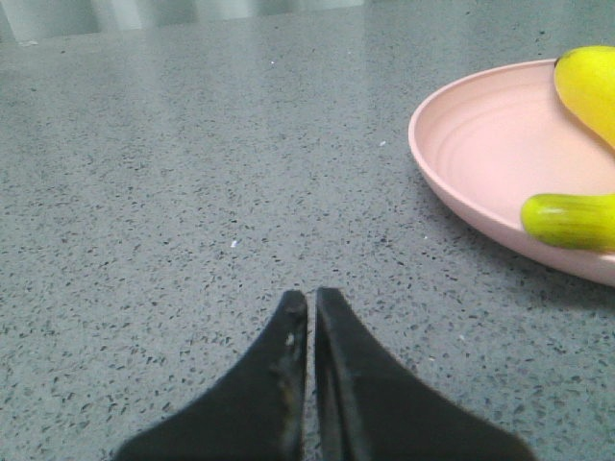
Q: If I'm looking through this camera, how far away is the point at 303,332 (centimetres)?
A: 9.0 cm
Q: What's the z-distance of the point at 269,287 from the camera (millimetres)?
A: 197 mm
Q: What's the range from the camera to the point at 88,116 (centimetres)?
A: 38.1 cm
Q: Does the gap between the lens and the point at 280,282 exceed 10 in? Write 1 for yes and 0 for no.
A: 0
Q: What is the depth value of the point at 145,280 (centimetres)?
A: 20.8 cm
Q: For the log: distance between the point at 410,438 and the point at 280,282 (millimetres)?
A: 147 mm
